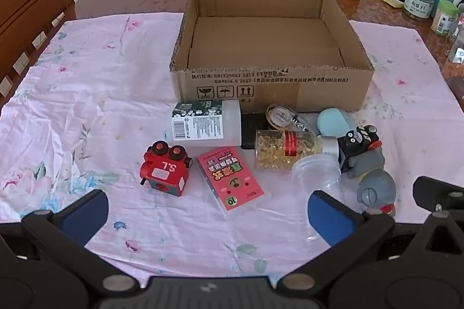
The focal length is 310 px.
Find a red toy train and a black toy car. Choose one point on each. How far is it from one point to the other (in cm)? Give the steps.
Red toy train: at (166, 168), depth ≈ 31.8 cm
Black toy car: at (358, 146), depth ≈ 30.7 cm
Offset across the image ≈ 21.0 cm
Depth offset = 31.8 - 30.7 = 1.1 cm
Total distance = √(offset across the image² + depth offset²) = √(21.0² + 1.1²) = 21.0 cm
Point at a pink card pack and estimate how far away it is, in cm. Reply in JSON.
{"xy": [233, 183], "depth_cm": 32.2}
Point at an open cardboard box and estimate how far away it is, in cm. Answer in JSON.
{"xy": [272, 87], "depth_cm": 35.8}
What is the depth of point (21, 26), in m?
0.575
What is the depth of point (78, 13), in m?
0.636
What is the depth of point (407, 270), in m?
0.055
